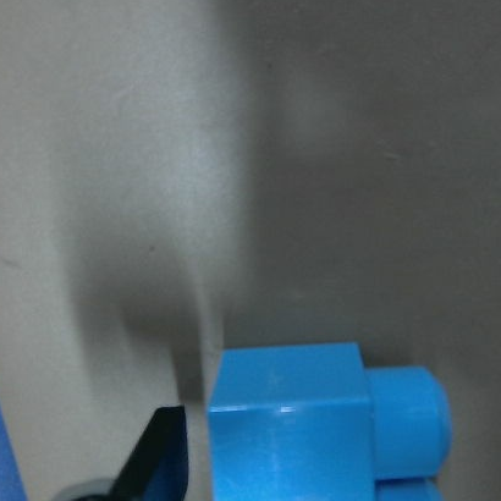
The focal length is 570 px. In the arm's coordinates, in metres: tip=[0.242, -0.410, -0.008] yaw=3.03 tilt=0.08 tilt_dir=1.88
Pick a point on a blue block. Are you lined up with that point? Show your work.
Blue block: at (308, 424)
Spot straight below the gripper: (362, 413)
Error right in the image ≈ -0.016 m
Error up in the image ≈ 0.014 m
Image right, in the arm's axes = (cos(yaw), sin(yaw)) = (cos(3.03), sin(3.03)) = (-0.994, 0.111)
Image up, in the arm's axes = (-sin(yaw), cos(yaw)) = (-0.111, -0.994)
Move = error right * image right + error up * image up = -0.016 * (-0.994, 0.111) + 0.014 * (-0.111, -0.994) = (0.014, -0.016) m
Goal = tip + move = (0.242, -0.410) + (0.014, -0.016) = (0.256, -0.426) m
Length of the move = sqrt(0.014^2 + (-0.016)^2) = 0.021 m
Lined up (within 0.02 m)? 0.021 >= 0.02, so no
